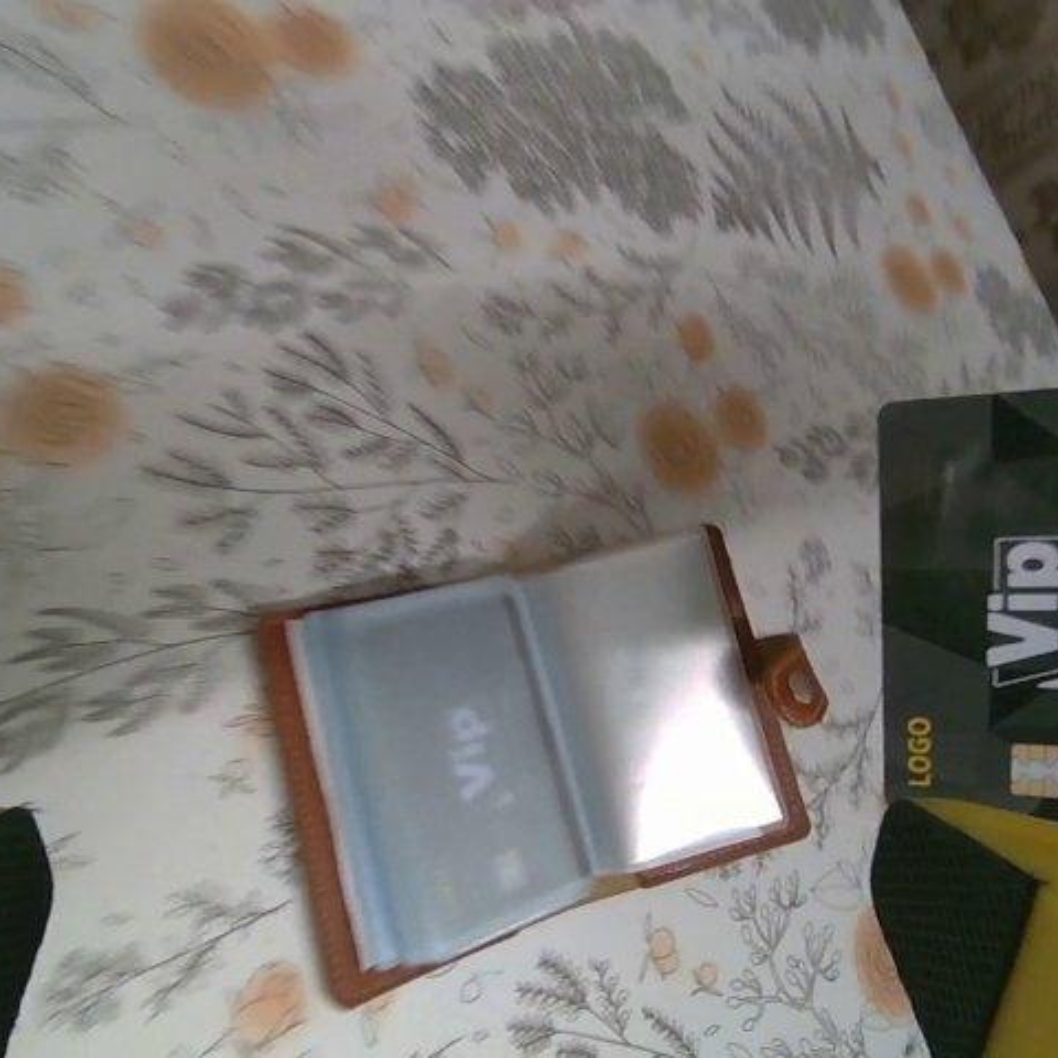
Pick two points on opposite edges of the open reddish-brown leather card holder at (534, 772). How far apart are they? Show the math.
Physical size ≈ 9.5 cm
Edge pixels: (515, 579), (581, 903)
Apparent size = √((581 - 515)² + (903 - 579)²) = 331 px
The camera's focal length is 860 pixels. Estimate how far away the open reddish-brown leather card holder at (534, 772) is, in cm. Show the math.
Depth = focal length × physical size / apparent size = 860 × 9.5 / 331 = 24.7 cm
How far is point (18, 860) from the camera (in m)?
0.090
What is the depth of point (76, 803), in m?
0.206
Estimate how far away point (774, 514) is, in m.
0.350
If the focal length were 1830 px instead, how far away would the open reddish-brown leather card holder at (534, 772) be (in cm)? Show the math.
Depth = focal length × physical size / apparent size = 1830 × 9.5 / 331 = 52.5 cm
